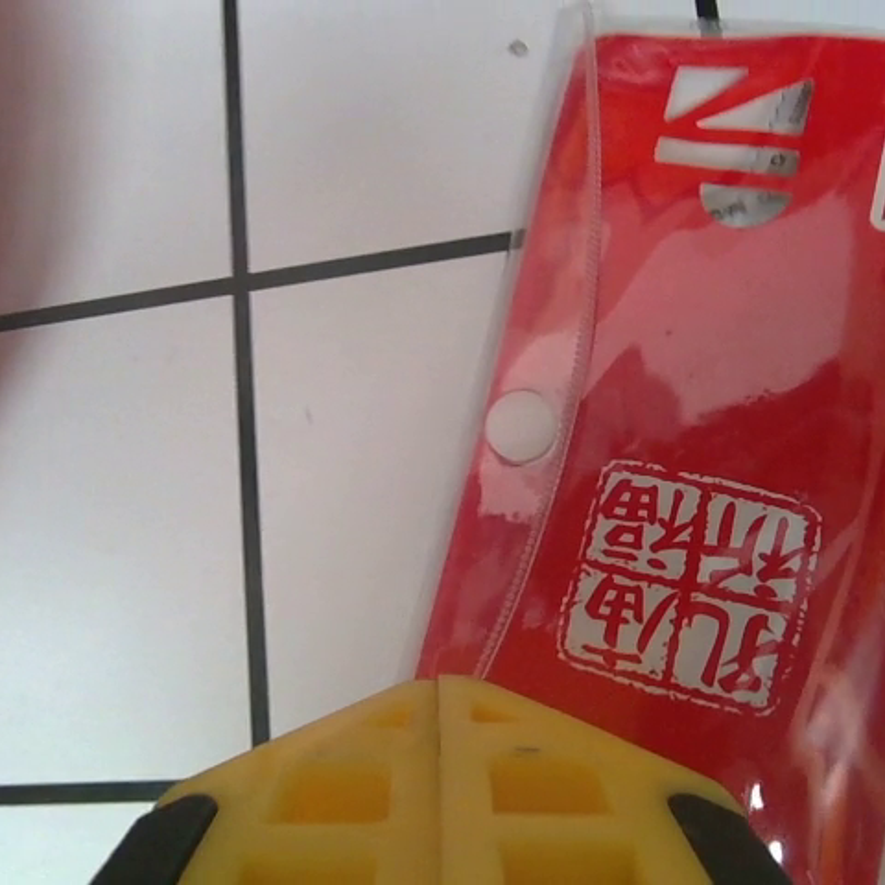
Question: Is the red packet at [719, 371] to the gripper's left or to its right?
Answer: right

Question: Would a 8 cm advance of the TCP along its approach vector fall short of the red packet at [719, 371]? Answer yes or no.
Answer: no

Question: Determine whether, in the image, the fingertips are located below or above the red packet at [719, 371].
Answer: below

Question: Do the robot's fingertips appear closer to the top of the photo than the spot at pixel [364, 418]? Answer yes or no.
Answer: no

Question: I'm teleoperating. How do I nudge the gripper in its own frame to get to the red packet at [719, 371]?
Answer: 5.0 cm to the right / 2.7 cm up / 5.4 cm forward

